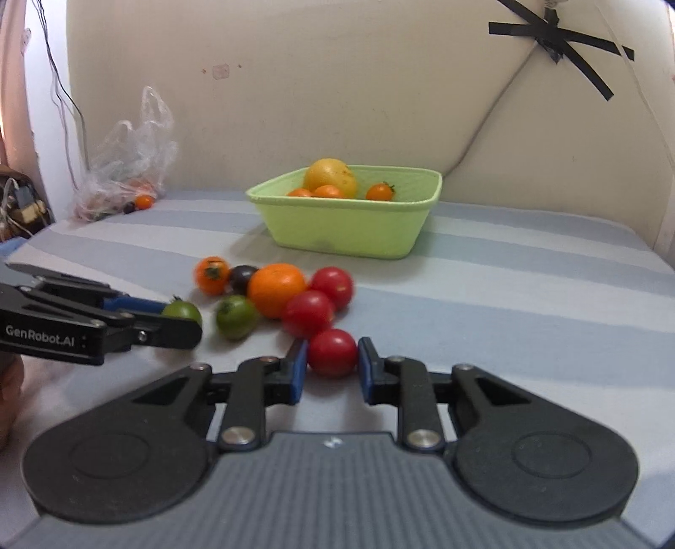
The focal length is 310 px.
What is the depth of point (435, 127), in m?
0.380
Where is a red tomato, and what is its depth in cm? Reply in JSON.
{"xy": [331, 353], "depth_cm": 13.9}
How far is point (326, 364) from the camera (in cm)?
14.0
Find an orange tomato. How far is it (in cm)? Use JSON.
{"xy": [273, 284], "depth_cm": 19.3}
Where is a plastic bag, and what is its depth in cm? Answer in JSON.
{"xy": [132, 161], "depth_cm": 48.4}
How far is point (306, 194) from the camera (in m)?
0.318
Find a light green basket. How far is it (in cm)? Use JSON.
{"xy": [329, 225], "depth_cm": 25.6}
